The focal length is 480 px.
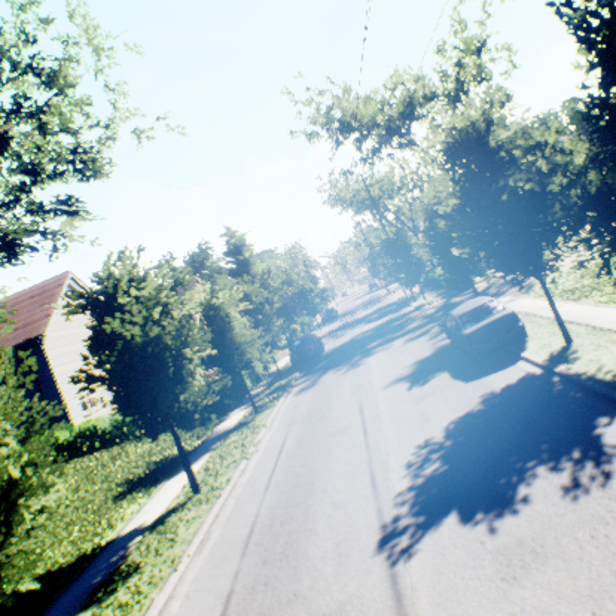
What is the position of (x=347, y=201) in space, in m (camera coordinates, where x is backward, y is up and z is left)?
(-54.23, 12.58, -4.67)

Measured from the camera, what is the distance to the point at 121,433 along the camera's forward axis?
27793 millimetres

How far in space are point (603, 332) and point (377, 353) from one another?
516 inches

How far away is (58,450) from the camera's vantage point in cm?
2799

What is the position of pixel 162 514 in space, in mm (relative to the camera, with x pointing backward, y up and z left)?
(-13876, -5458, 3861)

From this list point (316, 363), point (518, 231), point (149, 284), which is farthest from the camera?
point (316, 363)

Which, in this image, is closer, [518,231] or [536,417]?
[536,417]

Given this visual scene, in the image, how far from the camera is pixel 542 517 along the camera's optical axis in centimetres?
654

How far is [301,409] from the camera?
1947 cm

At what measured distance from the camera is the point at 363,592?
6.81 meters

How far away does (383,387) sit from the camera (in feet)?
56.2

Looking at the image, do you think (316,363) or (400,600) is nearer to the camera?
(400,600)

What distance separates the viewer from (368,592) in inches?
267

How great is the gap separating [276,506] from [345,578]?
157 inches

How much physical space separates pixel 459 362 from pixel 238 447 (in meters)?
8.10

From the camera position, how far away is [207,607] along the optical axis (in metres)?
8.36

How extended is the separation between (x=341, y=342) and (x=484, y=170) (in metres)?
24.1

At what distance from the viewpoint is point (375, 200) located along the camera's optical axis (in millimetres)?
51863

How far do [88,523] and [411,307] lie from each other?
28.4 meters

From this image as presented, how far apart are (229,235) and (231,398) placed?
2951 cm

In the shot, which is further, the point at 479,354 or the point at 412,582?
the point at 479,354

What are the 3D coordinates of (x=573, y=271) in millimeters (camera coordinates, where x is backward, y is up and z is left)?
(-21534, 1766, -12509)

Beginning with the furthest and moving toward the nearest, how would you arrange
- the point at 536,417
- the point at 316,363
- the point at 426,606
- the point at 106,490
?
the point at 316,363 → the point at 106,490 → the point at 536,417 → the point at 426,606
